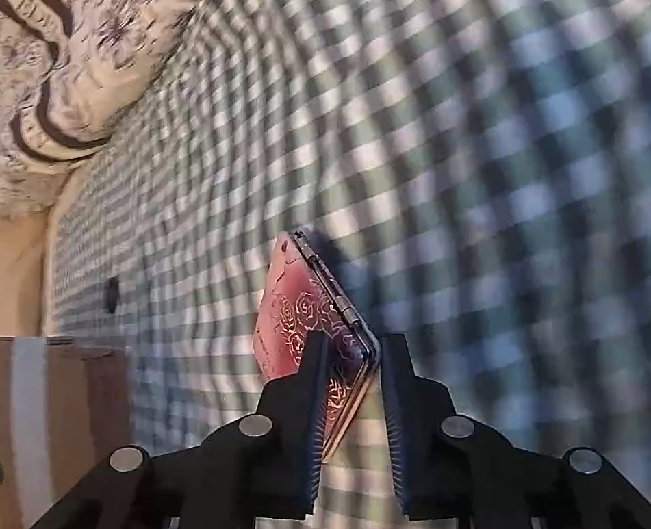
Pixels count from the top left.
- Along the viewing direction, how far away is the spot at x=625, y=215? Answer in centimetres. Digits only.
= 8.2
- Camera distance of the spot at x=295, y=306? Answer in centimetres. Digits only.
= 14.5
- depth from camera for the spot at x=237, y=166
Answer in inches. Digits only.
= 8.5
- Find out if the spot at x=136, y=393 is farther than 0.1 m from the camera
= yes
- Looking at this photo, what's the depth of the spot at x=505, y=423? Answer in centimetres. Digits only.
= 10.2
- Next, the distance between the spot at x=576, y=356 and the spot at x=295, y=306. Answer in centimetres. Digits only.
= 9.1
